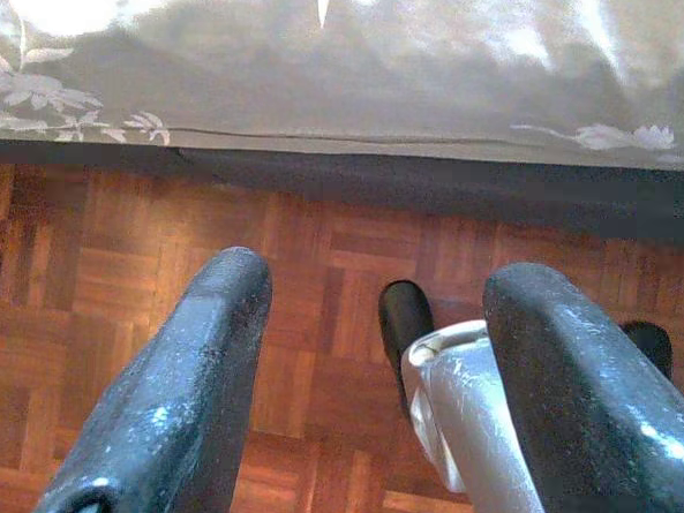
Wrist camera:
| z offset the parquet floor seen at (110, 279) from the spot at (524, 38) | 48.3 centimeters |
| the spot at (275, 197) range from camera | 69.3 centimeters |
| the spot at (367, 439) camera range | 67.3 centimeters |
